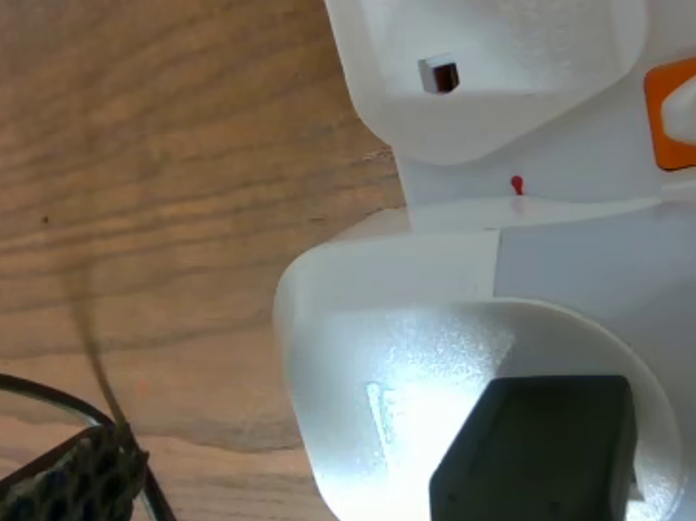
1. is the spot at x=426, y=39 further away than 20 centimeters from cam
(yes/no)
no
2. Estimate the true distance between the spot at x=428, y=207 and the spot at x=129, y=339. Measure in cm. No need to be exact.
13 centimeters
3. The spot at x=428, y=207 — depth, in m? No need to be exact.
0.11 meters
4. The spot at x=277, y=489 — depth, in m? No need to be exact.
0.19 meters
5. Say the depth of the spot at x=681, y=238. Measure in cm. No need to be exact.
7 centimeters
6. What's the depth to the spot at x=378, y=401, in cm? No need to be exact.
9 centimeters
